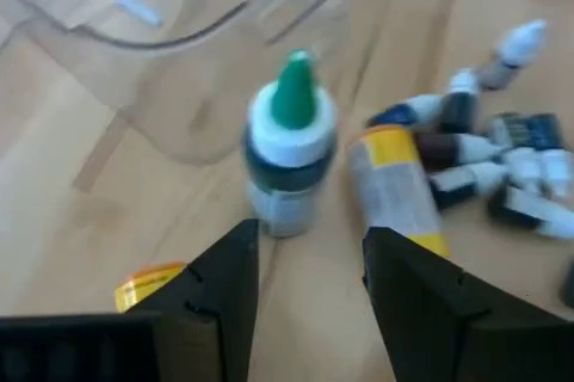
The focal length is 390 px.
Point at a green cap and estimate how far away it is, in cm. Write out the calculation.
Location: (292, 105)
Edges: (276, 90), (314, 90)
Span in pixels = 314 - 276 = 38 px
Actual span ≈ 1.2 cm
Distance = focal length * actual span / span in pixels = 390 * 1.2 / 38 = 12.3 cm
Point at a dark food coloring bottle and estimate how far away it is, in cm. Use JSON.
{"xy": [290, 136], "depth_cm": 12.9}
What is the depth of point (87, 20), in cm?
26.0
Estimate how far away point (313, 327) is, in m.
0.185
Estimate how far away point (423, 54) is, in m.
0.257
